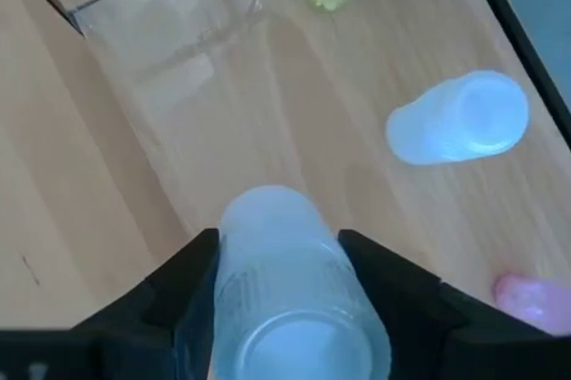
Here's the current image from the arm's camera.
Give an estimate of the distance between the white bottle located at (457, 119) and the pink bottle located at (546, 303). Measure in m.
Looks like 0.092 m.
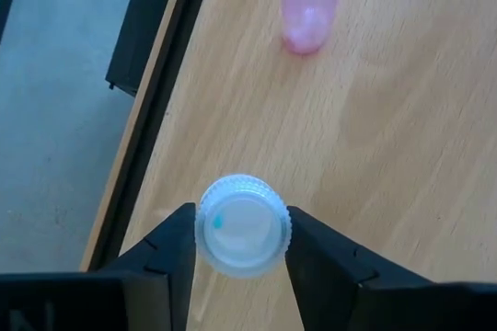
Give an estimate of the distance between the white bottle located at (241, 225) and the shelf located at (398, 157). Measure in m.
Looks like 0.097 m.
